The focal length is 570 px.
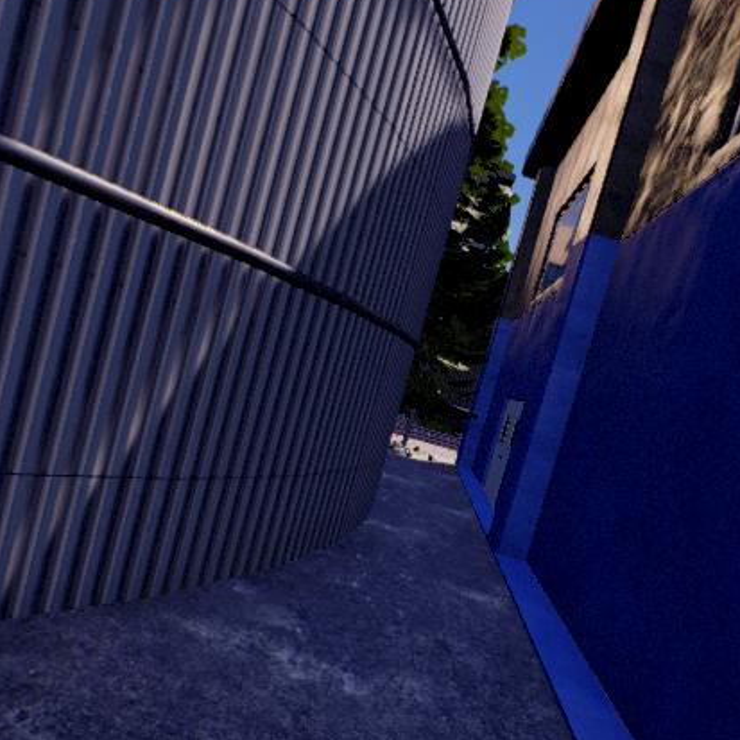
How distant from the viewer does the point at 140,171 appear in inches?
159

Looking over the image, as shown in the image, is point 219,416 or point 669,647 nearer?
point 669,647

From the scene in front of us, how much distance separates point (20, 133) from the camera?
3.56 meters

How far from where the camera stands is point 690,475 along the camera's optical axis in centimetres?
422

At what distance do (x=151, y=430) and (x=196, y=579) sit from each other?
1480 millimetres

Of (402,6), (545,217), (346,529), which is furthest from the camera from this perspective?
(545,217)

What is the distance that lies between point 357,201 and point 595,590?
14.7 feet

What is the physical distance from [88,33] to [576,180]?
1270cm

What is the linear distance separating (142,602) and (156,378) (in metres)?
1.74

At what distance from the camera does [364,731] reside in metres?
3.40

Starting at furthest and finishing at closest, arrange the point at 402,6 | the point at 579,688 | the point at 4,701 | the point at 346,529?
the point at 346,529, the point at 402,6, the point at 579,688, the point at 4,701

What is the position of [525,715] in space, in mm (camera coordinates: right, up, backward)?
(1178, -2623, -3959)

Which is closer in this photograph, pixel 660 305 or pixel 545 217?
pixel 660 305

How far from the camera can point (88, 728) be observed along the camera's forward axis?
3.00 m

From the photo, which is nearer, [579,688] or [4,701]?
[4,701]

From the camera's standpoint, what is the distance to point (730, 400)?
3.99 metres

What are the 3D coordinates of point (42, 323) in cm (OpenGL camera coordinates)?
(-193, 24, -377)

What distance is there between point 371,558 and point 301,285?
350cm

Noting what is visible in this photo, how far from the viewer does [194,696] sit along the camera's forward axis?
344cm

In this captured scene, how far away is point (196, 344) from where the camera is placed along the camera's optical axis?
4530mm

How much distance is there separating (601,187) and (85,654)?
332 inches

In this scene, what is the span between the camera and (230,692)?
3.55m

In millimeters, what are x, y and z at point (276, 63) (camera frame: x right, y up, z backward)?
(-637, 2206, -4610)
